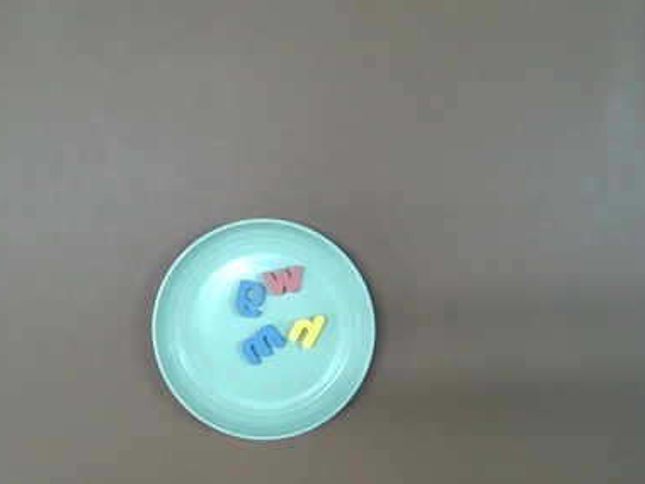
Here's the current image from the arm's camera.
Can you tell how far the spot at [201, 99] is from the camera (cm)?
60.7
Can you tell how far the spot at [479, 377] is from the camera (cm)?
62.2
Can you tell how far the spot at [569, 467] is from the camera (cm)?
62.8
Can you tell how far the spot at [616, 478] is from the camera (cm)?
63.1
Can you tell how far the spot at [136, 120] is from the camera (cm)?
60.3
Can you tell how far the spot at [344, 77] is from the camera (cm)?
61.5
